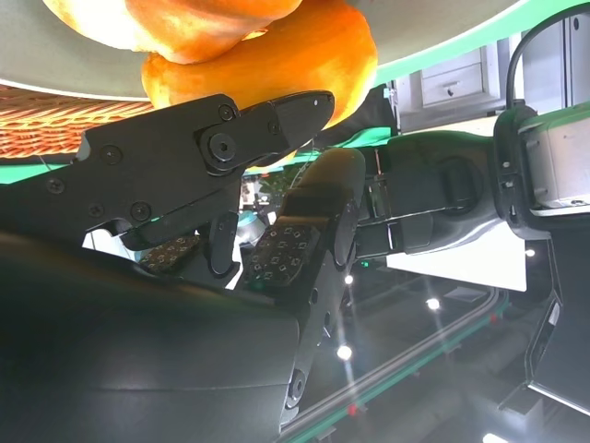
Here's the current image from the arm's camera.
Q1. How far does the camera sit from pixel x=437, y=264? Answer in m. Digits only.
A1. 2.62

Q2. From the camera, how far is pixel x=360, y=334? Answer in m. Digits only.
A2. 4.41

Q3. Determine the additional camera distance of pixel x=406, y=285 over pixel x=447, y=322. Answer in m. Digits only.
A3. 1.09

Q4. Depth to pixel x=457, y=94, please. Answer in m. Digits only.
A4. 1.89

Q5. How far do you reckon pixel x=457, y=94 is from pixel x=451, y=28? Answer in m. Digits only.
A5. 1.98

Q6. Of pixel x=417, y=392 and pixel x=451, y=28, which one is farther from the camera?
A6. pixel x=417, y=392

Q7. What is the true 3D distance from pixel x=417, y=392 to pixel x=406, y=285? Answer in m. Digits only.
A7. 2.18

